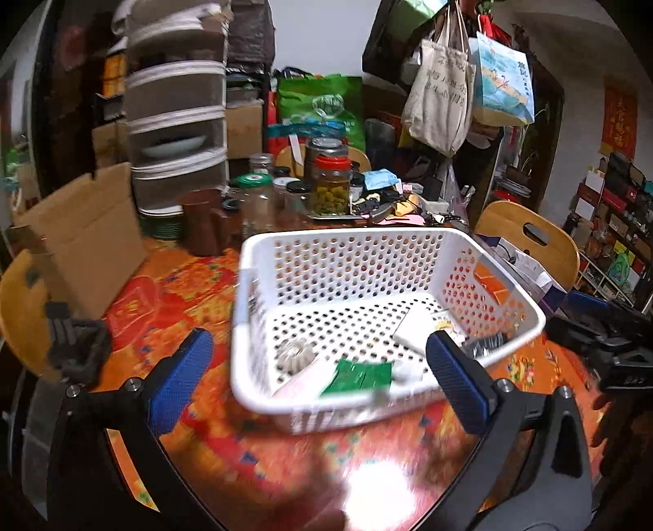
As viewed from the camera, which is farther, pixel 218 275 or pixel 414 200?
pixel 414 200

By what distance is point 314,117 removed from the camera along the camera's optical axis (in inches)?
33.96

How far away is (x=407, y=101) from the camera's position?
0.675 meters

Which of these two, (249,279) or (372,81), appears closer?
(249,279)

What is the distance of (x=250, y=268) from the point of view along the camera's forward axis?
0.764 feet

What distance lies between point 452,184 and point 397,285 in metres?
0.644

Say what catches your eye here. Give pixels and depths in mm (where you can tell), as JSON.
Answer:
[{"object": "pale pink strip", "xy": [302, 378]}, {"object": "green foil-like packet", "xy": [359, 378], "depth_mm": 251}, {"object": "white perforated plastic basket", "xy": [367, 262], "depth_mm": 324}]

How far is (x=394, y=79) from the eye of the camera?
76.3 centimetres

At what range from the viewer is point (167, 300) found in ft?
1.139

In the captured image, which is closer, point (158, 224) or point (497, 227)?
point (158, 224)

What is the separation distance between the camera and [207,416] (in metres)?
0.211

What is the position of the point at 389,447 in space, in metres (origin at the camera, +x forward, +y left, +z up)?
(0.199, -0.072, -0.196)

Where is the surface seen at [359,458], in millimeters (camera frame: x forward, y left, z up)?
(190, -40, -200)

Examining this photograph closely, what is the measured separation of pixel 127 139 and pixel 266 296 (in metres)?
0.409

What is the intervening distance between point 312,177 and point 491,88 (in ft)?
2.148

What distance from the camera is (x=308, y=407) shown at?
129 mm

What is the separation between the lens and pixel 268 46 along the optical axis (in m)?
0.666

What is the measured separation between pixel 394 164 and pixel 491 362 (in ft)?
3.550
